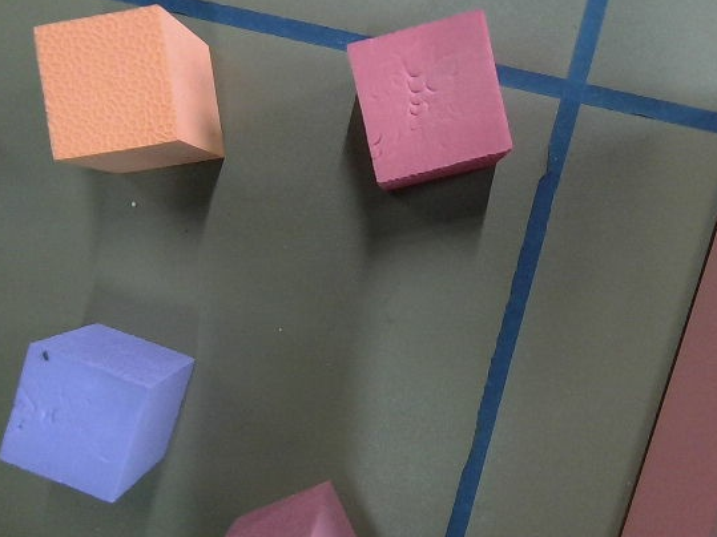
<question>Distance from the spot at pixel (x=576, y=37) to the spot at pixel (x=558, y=500) in centimetres?</question>
<answer>They're about 24.1 centimeters apart.</answer>
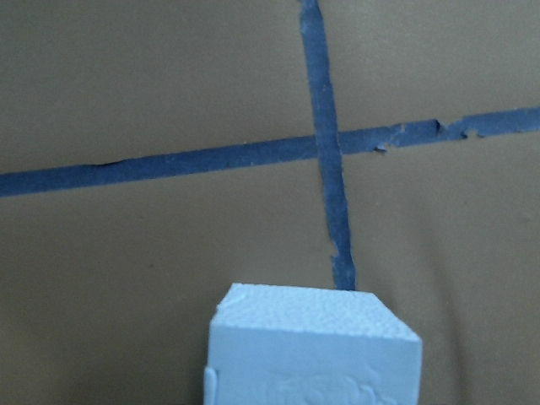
<question>Distance from the spot at pixel (x=84, y=356) to the spot at pixel (x=278, y=17) in centimetres?</question>
<answer>They're about 16.7 centimeters apart.</answer>
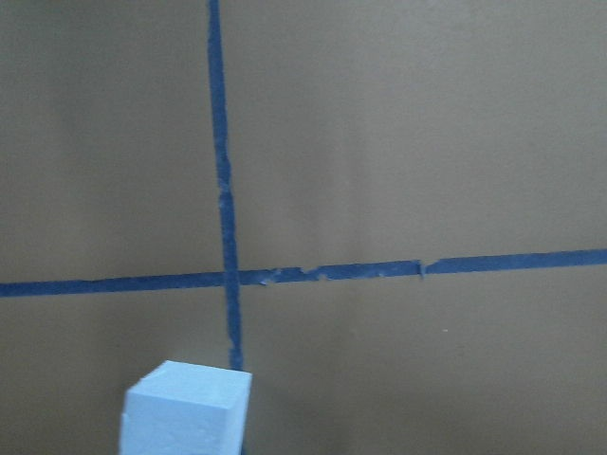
<question>Distance from the spot at pixel (x=540, y=416) to the spot at pixel (x=54, y=403) in centimetres?</question>
<answer>They're about 32.7 centimeters apart.</answer>
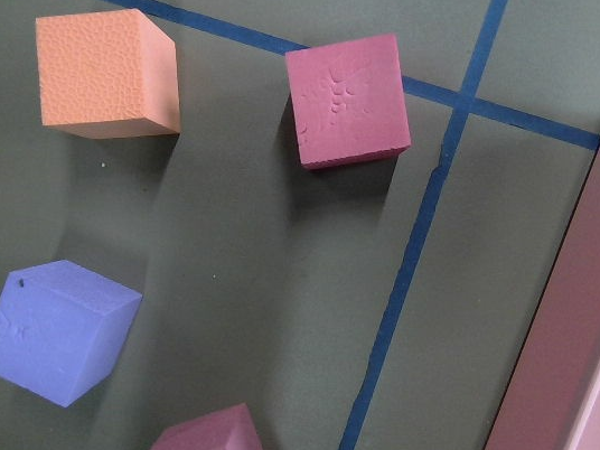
<question>Distance from the spot at pixel (x=272, y=136) to the spot at pixel (x=187, y=233) in centimetres?</question>
<answer>They're about 8.6 centimeters apart.</answer>
